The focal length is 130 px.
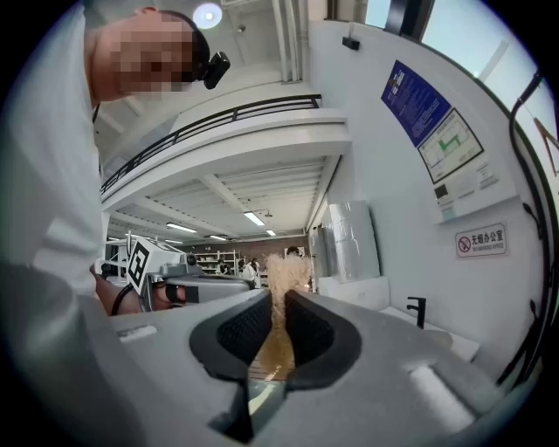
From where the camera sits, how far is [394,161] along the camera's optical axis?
2.241ft

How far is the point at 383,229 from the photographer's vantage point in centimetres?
92.8

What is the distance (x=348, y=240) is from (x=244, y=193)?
7.739ft

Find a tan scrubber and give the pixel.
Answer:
(286,270)

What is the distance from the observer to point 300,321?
8.1 cm

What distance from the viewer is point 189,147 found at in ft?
4.683

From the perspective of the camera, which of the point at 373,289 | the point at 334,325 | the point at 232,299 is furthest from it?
the point at 373,289

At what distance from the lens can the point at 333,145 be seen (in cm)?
129.5

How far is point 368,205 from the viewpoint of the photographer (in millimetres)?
1134

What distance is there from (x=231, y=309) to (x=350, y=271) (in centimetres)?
113.8

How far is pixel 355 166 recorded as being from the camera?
1.255 m

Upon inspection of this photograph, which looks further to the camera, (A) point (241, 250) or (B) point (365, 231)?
(A) point (241, 250)

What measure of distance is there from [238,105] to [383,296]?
3.595 meters

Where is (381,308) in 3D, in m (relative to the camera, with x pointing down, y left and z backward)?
(0.671, -0.777, -0.770)

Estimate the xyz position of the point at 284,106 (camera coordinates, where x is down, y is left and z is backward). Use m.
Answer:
(-1.926, -0.052, -1.770)

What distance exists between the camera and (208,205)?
3116 mm

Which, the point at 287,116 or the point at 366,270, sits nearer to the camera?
the point at 366,270

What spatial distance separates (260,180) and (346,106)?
177.7 centimetres
